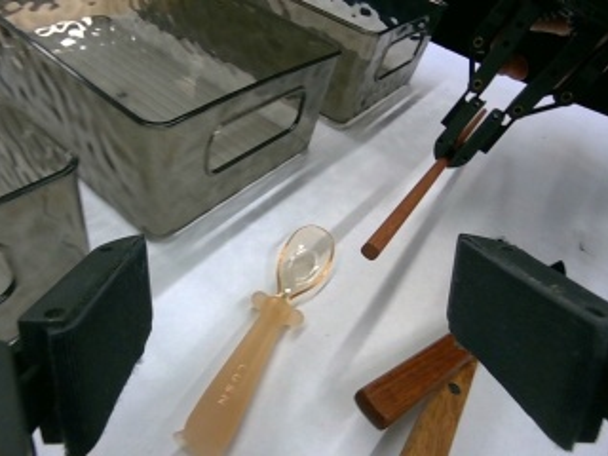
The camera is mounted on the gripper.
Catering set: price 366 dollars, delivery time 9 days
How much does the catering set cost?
The catering set costs 366 dollars.
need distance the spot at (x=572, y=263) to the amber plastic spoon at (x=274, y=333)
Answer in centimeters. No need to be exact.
Close to 22cm.
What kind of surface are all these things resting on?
They are resting on a flat white surface.
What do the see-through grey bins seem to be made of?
Clear tinted plastic
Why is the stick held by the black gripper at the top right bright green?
It's reddish-brown, not green.
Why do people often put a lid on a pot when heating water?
A lid traps heat, so the water boils faster.
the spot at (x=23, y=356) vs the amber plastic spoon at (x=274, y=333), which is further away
The amber plastic spoon at (x=274, y=333) is more distant.
